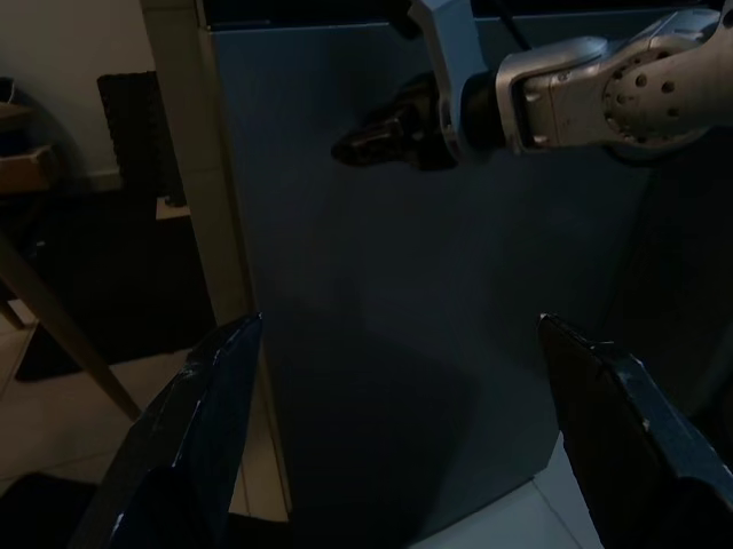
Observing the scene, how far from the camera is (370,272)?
507mm

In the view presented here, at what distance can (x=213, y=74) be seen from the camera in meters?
0.358

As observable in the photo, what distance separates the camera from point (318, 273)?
0.484m

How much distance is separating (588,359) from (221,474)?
0.228ft

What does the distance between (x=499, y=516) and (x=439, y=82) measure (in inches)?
33.54

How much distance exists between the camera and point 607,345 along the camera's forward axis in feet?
0.282

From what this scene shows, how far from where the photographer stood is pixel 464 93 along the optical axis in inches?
11.67

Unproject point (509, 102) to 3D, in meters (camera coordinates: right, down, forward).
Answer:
(0.082, -0.103, 0.278)

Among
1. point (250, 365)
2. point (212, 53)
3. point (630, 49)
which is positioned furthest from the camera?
point (212, 53)

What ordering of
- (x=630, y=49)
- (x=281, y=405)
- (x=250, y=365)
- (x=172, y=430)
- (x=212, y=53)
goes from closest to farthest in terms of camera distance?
1. (x=172, y=430)
2. (x=250, y=365)
3. (x=630, y=49)
4. (x=212, y=53)
5. (x=281, y=405)

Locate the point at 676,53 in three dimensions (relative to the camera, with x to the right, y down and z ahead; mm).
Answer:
(146, -106, 223)

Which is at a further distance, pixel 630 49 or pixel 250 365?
pixel 630 49

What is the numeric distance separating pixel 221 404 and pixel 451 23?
10.82 inches

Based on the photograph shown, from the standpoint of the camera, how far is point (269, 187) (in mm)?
414

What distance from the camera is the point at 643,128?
246 mm

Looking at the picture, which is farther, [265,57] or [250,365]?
[265,57]

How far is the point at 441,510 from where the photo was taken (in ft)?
2.850

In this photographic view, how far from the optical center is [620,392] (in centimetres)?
7.6

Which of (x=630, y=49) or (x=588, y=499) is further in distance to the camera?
(x=630, y=49)

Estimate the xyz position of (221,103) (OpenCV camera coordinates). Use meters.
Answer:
(-0.121, -0.135, 0.366)

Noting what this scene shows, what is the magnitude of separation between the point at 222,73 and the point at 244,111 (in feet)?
0.105

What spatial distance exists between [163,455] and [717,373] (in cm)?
108.0
